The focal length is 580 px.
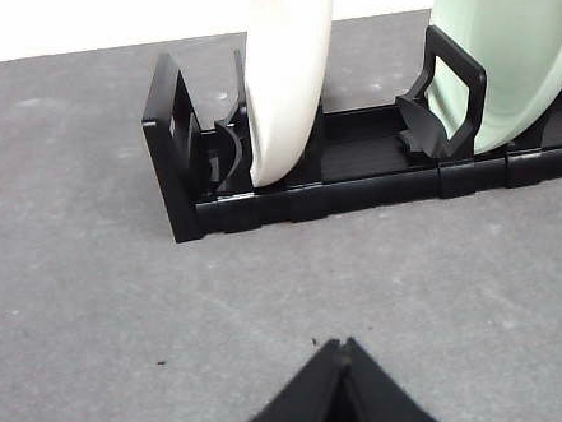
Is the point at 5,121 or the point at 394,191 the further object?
the point at 5,121

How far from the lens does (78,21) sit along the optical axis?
0.715 metres

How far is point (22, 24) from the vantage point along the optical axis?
0.712 metres

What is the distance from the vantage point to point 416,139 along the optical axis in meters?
0.401

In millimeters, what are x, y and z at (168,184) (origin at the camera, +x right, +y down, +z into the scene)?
(-63, -15, 336)

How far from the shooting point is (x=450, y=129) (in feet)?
1.338

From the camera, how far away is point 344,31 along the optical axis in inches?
27.12

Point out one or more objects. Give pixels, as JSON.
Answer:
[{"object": "rack", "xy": [344, 177]}]

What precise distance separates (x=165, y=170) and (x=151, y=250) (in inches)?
2.12

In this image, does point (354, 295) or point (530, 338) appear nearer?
point (530, 338)

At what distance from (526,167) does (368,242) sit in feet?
0.385

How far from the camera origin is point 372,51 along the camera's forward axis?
0.622m

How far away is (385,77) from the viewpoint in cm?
56.0

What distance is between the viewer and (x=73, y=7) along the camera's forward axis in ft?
2.318

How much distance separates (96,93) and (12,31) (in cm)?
19.6

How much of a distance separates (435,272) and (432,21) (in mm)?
232

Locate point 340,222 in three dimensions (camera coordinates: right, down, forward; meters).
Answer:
(0.037, 0.007, 0.356)

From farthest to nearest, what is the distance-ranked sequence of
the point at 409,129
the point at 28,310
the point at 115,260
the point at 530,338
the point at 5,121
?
1. the point at 5,121
2. the point at 409,129
3. the point at 115,260
4. the point at 28,310
5. the point at 530,338
